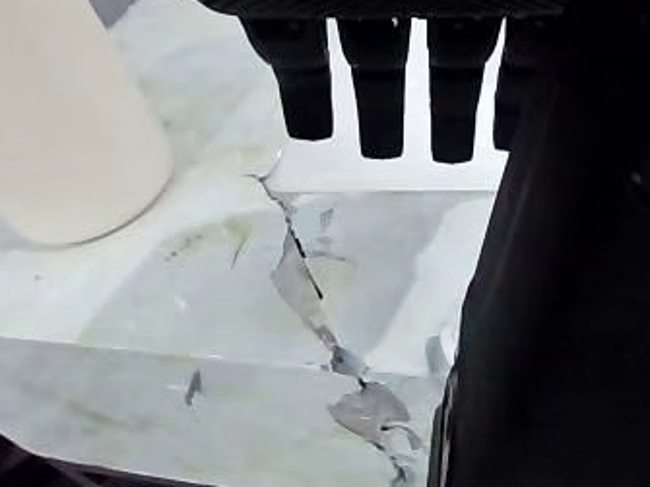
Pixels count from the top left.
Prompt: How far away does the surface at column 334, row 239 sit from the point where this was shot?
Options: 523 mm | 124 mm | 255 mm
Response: 255 mm

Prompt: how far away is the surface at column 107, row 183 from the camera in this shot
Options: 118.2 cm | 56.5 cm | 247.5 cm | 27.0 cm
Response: 27.0 cm

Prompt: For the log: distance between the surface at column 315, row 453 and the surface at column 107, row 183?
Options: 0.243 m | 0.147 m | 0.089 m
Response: 0.147 m

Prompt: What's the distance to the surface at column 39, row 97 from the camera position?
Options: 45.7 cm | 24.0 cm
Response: 24.0 cm

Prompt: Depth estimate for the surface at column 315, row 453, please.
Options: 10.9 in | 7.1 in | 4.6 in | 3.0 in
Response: 10.9 in

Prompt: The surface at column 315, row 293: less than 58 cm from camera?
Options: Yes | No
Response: Yes

